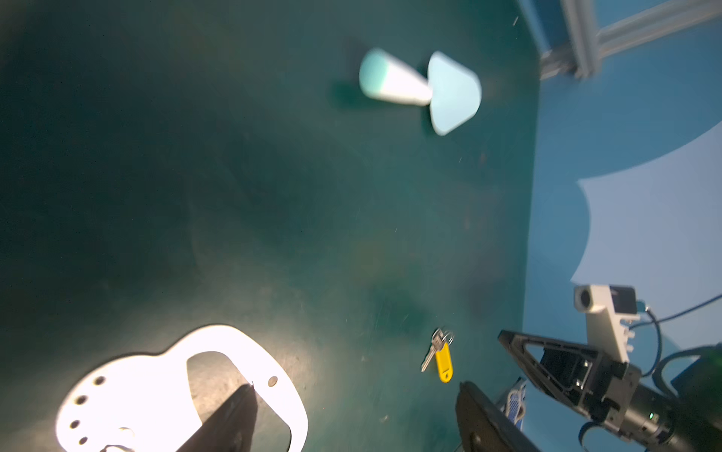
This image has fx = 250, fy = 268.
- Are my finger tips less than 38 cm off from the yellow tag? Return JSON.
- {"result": true}
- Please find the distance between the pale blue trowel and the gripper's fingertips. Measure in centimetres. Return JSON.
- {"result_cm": 19.6}
